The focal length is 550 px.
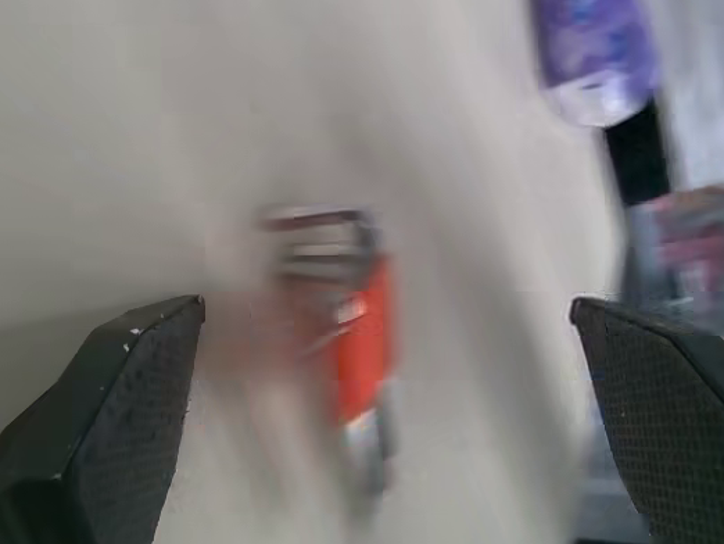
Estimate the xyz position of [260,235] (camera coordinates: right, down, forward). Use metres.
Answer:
(-0.022, -0.008, 0.115)

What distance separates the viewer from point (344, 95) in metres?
0.16

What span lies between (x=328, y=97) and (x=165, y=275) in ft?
0.25

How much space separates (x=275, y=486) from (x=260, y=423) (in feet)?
0.04

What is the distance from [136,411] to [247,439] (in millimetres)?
39

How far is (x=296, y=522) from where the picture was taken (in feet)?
0.36

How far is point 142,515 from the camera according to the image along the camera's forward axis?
0.226 ft

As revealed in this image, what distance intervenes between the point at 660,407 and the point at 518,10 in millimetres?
357

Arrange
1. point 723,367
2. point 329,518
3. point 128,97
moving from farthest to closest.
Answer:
point 329,518, point 128,97, point 723,367

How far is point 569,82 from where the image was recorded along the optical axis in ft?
1.28

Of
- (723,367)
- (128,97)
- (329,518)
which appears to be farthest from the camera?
(329,518)

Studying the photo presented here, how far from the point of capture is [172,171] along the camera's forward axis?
100 mm

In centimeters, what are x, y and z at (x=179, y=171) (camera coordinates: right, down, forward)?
(-3.4, -1.9, 10.2)

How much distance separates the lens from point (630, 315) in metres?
0.09

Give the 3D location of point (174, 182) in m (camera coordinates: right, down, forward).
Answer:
(-0.035, -0.017, 0.100)

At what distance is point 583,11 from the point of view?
15.64 inches

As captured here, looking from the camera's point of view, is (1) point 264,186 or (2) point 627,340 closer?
(2) point 627,340

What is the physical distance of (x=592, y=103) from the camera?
1.363ft

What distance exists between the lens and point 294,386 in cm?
11.6

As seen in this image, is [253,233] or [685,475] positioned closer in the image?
[685,475]

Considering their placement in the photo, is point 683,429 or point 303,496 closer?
point 683,429

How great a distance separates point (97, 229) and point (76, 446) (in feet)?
0.13

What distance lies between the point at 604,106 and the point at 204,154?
392mm
